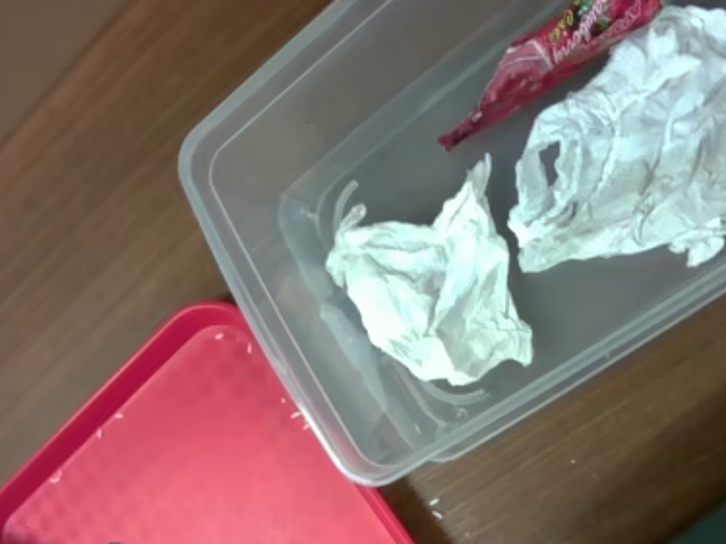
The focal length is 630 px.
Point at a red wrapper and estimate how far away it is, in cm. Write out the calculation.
Position in the image: (575, 37)
Endpoints: (525, 36), (557, 82)
Span in pixels = √((557 − 525)² + (82 − 36)²) = 56 px
True span ≈ 3.0 cm
Distance = focal length × true span ÷ span in pixels = 630 × 3.0 ÷ 56 = 33.8 cm
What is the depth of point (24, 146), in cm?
45.5
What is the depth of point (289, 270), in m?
0.362
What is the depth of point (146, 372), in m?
0.409
